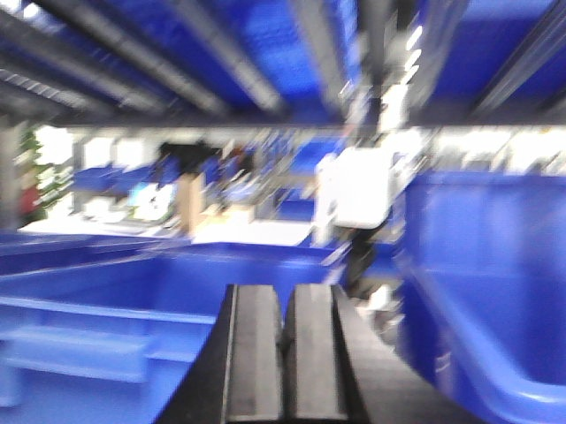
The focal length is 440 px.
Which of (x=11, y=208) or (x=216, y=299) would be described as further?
(x=11, y=208)

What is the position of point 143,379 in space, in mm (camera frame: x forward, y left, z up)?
(280, 89, -116)

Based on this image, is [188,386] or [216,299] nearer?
[188,386]

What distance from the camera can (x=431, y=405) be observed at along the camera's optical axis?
7.0cm

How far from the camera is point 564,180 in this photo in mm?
532

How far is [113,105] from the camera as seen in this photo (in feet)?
4.085

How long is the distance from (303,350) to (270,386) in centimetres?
1.3

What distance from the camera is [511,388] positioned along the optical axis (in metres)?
0.198

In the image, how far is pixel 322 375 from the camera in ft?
0.283

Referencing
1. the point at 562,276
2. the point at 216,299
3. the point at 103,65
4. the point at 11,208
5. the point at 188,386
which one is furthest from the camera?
the point at 11,208

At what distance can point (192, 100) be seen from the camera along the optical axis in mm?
1164

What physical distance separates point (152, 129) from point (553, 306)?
3.625 feet

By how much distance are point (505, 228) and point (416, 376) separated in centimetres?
55.5

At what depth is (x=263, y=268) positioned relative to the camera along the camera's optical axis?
2.241ft

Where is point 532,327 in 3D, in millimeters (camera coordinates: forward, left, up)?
(616, -350, -182)

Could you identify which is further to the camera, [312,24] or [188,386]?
[312,24]

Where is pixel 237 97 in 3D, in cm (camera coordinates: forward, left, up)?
(115.1, 12.0, 26.5)

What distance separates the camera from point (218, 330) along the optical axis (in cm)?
9.5

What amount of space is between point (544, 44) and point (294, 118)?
642mm

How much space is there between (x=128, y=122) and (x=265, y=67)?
0.574 meters

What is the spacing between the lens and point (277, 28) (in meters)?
0.726

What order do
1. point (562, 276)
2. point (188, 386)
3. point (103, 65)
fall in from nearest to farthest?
1. point (188, 386)
2. point (562, 276)
3. point (103, 65)

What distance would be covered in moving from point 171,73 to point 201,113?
32.9 cm
